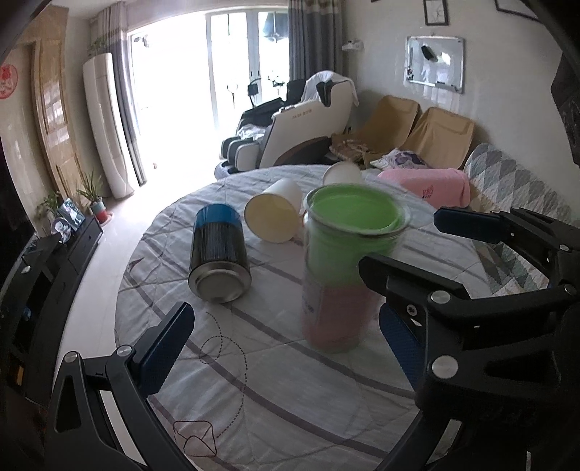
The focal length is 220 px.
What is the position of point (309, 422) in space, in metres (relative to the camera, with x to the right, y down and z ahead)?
(0.019, 0.143, 0.129)

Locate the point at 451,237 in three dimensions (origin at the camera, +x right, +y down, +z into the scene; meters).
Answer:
(0.273, -0.003, 0.293)

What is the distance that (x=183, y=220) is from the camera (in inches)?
13.58

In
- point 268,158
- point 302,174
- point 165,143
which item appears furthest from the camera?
point 165,143

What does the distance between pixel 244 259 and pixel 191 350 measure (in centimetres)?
10.5

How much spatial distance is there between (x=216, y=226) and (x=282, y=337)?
135 mm

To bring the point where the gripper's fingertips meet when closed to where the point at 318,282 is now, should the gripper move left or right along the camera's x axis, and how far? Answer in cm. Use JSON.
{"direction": "right", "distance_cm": 2.2}

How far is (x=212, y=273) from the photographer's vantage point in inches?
7.78

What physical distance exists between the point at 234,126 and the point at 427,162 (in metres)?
2.21

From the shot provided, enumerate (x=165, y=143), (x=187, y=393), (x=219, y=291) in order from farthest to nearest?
(x=165, y=143)
(x=219, y=291)
(x=187, y=393)

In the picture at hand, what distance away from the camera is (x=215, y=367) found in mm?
169

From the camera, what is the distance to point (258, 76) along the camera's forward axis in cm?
216.4

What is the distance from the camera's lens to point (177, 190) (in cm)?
202.5

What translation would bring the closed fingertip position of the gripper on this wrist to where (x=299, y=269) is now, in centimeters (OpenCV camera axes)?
(1.8, 0.2, 13.3)

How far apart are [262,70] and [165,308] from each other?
2862 millimetres

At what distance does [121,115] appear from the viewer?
168.8cm

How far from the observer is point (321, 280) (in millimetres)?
138

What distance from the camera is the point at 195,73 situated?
82.63 inches

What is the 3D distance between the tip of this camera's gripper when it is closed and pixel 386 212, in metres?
0.09

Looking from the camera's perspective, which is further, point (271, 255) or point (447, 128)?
point (447, 128)

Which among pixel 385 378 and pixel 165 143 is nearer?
pixel 385 378

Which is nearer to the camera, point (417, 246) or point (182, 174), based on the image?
point (417, 246)

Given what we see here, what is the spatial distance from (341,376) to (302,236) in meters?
0.19

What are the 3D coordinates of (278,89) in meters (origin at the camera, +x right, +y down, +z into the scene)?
(-0.071, -1.615, 2.037)

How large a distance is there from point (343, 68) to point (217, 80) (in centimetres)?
153.9

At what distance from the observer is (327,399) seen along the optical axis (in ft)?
0.47

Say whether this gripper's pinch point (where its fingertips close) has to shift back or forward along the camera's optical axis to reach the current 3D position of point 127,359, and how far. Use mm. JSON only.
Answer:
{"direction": "back", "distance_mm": 74}
